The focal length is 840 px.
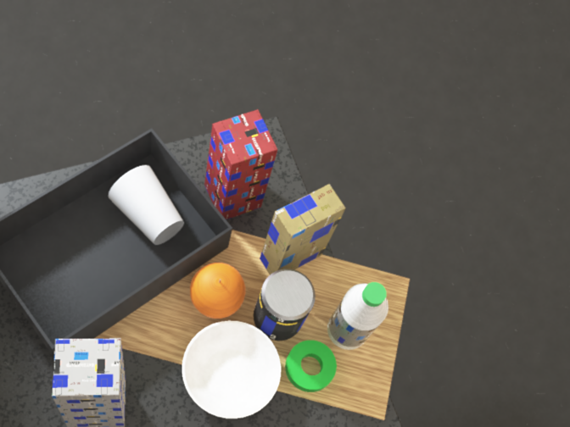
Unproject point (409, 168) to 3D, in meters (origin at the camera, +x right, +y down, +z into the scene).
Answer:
(0.313, -0.114, 2.118)

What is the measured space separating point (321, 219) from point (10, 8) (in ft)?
4.534

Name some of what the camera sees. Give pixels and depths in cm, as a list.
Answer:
- box [239,163]: 112.3 cm
- bottle [358,315]: 111.8 cm
- bowl [231,369]: 118.9 cm

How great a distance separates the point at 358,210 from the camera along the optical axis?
204.7cm

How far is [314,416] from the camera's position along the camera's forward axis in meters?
1.185

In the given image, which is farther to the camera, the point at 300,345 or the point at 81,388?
the point at 300,345

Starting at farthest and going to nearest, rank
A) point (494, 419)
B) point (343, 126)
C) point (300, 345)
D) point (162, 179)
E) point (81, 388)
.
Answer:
point (343, 126), point (494, 419), point (162, 179), point (300, 345), point (81, 388)

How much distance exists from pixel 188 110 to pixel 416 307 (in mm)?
739

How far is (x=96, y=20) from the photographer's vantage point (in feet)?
7.096

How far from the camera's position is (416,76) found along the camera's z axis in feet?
7.341

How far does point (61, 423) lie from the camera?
3.706ft

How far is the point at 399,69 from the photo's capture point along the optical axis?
2.240 metres

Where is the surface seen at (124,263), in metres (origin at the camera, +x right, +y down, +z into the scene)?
(-0.238, 0.075, 1.232)

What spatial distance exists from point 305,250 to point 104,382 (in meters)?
0.375

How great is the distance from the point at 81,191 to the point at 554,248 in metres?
1.284

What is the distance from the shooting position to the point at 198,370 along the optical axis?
117.5 centimetres

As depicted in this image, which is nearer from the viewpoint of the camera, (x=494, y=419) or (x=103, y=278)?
(x=103, y=278)

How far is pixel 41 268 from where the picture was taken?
1210 mm
